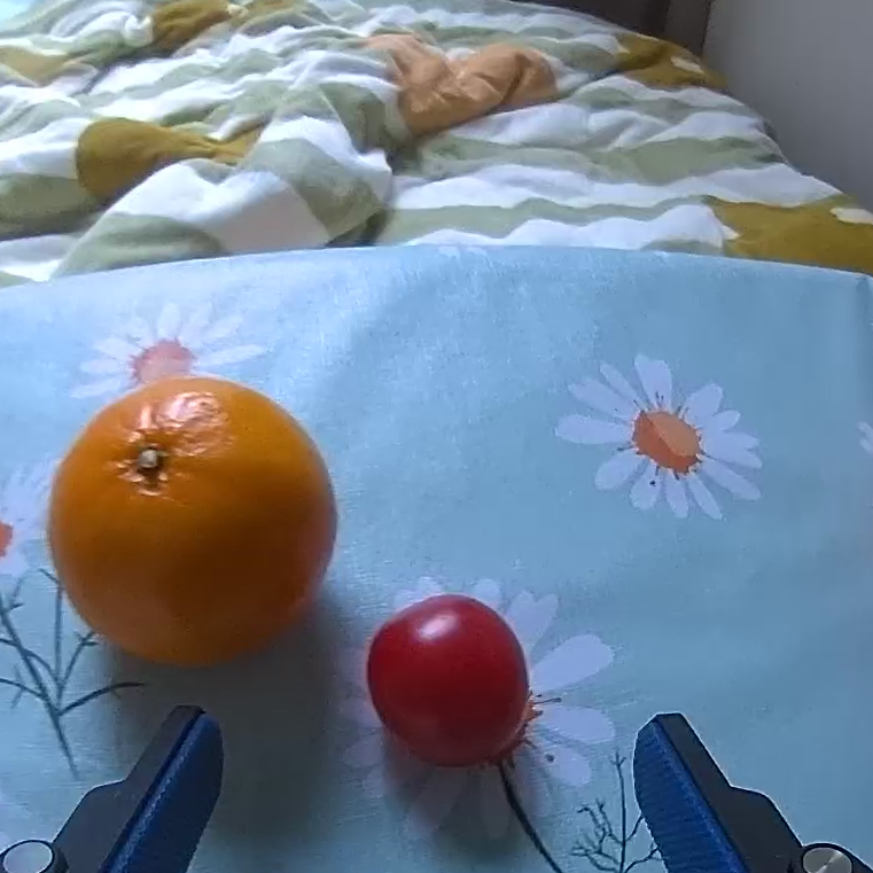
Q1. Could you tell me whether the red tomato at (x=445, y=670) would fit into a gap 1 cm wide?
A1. Nope

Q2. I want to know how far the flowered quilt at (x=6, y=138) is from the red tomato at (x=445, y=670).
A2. 70.8 cm

